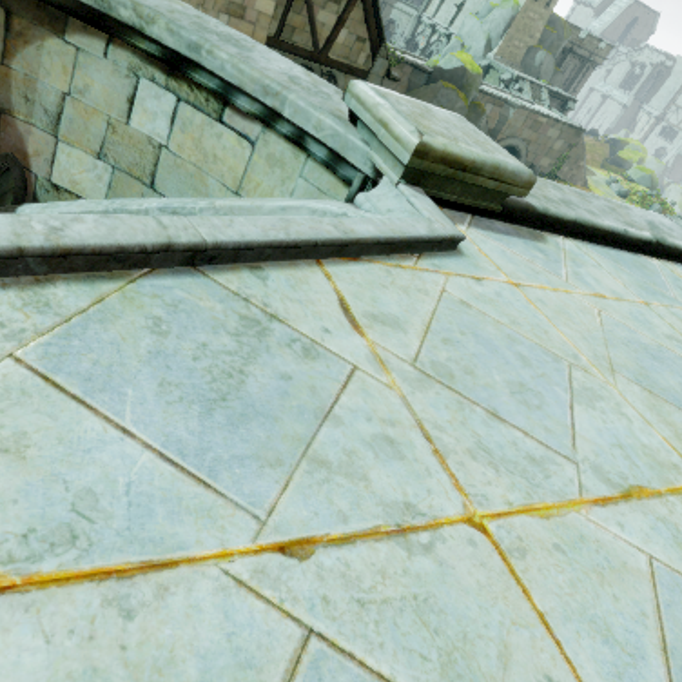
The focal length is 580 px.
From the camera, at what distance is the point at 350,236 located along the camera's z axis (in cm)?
243

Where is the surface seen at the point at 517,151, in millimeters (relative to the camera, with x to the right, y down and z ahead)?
(14814, -16227, 49345)

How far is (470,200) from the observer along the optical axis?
3.59m

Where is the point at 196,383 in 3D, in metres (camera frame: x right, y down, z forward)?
(-0.39, 0.11, 1.54)

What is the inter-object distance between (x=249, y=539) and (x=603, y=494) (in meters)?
1.27

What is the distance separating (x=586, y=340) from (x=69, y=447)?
97.3 inches

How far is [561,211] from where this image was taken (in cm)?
411

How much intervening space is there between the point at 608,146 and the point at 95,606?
79.8 meters

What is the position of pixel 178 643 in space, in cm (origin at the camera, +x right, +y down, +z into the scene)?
(-29, 53, 105)

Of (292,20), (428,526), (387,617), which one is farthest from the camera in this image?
(292,20)

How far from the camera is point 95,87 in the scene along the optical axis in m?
4.29

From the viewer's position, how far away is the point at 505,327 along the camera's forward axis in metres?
2.64

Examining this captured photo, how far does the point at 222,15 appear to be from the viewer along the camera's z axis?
47.9ft

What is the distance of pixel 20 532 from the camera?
1.06 meters

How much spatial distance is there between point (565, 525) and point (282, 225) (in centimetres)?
139

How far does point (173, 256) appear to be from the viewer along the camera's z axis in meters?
1.86

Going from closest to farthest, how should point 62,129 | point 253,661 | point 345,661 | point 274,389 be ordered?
point 253,661
point 345,661
point 274,389
point 62,129

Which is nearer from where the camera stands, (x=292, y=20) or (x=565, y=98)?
(x=292, y=20)

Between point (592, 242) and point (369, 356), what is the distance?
3.09m

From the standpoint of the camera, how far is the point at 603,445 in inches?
87.7

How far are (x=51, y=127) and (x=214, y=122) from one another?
59.6 inches

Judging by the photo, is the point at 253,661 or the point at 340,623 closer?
the point at 253,661
